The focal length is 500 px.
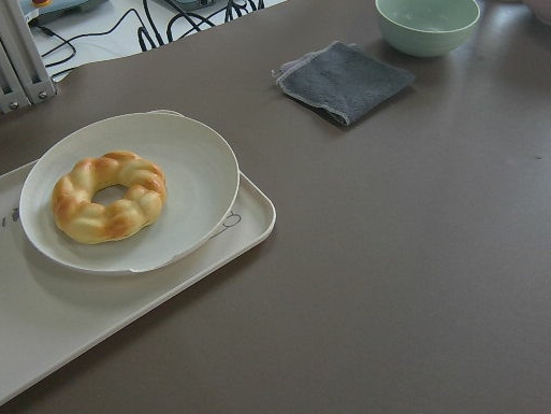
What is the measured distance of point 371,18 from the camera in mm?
713

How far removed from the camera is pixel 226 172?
0.49 m

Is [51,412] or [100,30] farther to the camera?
[100,30]

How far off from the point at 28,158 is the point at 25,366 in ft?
0.78

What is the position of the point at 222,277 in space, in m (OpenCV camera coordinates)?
(-0.045, 0.061, 0.435)

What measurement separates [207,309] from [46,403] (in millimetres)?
132

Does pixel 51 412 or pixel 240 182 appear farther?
pixel 240 182

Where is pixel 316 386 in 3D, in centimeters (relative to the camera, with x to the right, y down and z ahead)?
(3.0, 13.3, 37.4)

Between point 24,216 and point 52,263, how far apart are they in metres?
0.05

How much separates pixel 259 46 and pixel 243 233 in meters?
0.32

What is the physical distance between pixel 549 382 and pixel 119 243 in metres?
0.37

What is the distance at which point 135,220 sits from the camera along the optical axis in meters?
0.44

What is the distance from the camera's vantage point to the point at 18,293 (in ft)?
1.40

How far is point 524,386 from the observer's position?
369 mm

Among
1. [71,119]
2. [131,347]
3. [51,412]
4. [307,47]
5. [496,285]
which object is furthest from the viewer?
[307,47]

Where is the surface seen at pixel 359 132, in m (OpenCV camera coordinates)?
(0.094, -0.083, 0.554)

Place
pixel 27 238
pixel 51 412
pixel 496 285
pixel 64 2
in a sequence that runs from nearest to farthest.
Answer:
pixel 51 412
pixel 496 285
pixel 27 238
pixel 64 2

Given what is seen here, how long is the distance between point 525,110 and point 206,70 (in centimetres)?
39.2

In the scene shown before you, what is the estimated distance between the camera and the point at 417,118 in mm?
569

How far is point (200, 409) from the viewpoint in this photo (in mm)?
365

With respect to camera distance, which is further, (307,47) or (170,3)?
(170,3)

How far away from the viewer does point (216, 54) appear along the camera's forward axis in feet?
2.15

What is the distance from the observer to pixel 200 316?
412 mm
